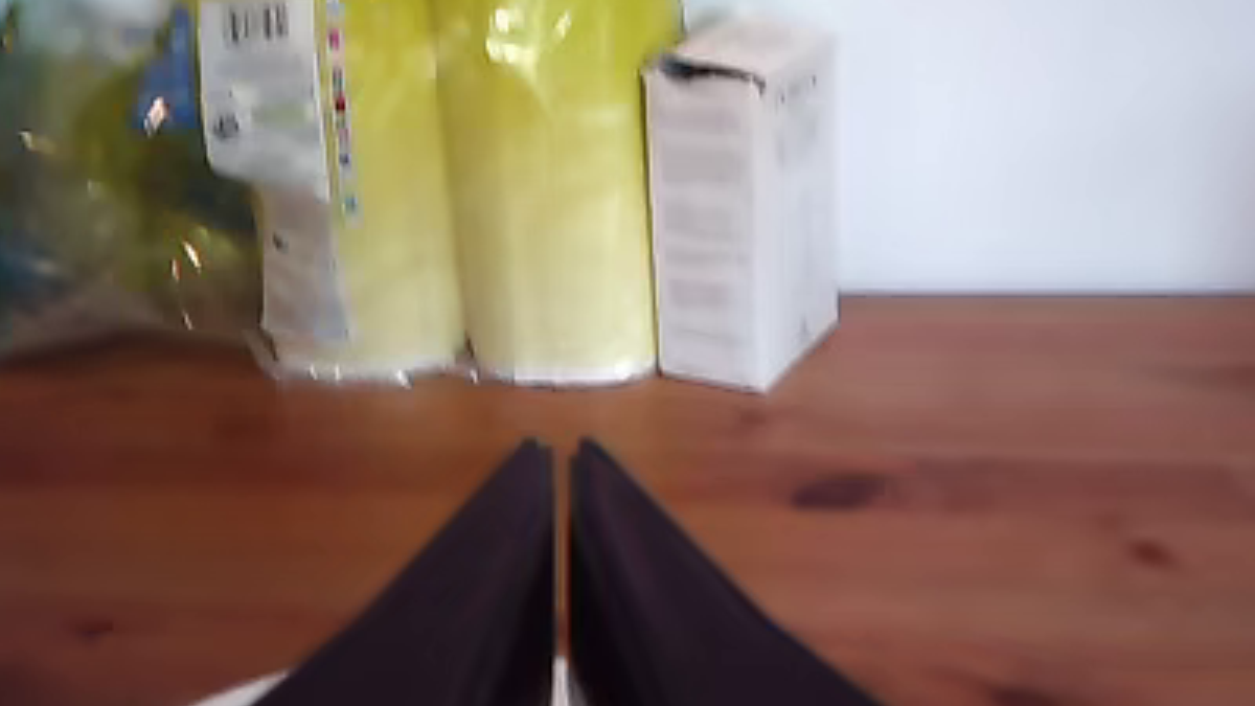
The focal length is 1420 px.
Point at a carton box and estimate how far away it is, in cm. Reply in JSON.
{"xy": [742, 101], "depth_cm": 60.9}
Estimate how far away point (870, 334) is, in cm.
69.5
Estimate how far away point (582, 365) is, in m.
0.665
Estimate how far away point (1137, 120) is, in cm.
69.8
